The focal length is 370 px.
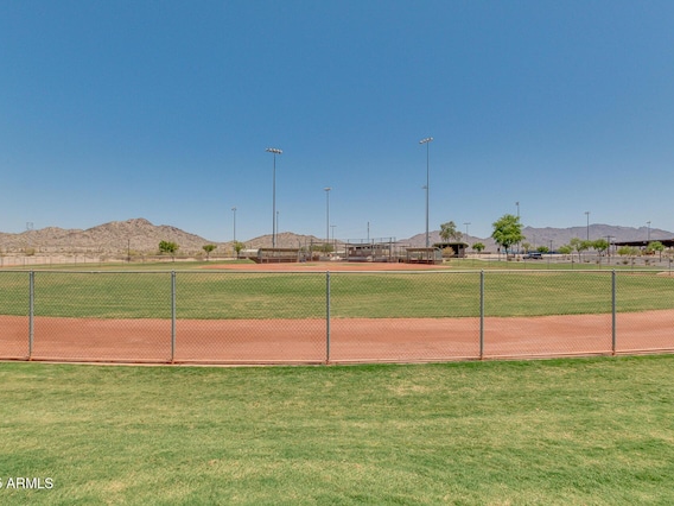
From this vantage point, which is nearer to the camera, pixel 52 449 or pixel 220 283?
pixel 52 449

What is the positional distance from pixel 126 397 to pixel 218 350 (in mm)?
3180

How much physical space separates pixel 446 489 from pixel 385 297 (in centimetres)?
1631

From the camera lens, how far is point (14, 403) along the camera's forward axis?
5.62m

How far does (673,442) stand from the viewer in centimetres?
416

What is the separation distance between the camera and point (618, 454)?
155 inches

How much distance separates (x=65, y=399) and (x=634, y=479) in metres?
7.41

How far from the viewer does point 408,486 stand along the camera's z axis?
3452 millimetres

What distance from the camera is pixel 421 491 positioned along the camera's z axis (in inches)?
133

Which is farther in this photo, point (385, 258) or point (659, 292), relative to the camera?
point (385, 258)

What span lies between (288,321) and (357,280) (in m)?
17.2

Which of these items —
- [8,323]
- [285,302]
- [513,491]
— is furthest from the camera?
[285,302]

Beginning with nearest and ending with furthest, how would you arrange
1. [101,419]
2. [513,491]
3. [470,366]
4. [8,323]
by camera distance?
[513,491] < [101,419] < [470,366] < [8,323]

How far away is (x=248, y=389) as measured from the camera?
6.23m

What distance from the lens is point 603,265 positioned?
53.9 metres

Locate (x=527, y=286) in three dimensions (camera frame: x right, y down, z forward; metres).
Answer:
(13.24, 2.39, 25.18)

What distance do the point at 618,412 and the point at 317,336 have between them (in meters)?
7.07

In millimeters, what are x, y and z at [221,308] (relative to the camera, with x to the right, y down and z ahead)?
(-5005, 2427, 16203)

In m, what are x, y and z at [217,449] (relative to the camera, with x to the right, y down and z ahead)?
(-1.33, 2.21, 4.18)

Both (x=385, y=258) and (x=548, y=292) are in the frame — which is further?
(x=385, y=258)

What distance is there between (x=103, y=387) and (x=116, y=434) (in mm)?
2180

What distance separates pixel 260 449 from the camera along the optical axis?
13.7 ft

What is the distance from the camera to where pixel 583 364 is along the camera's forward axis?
24.3ft
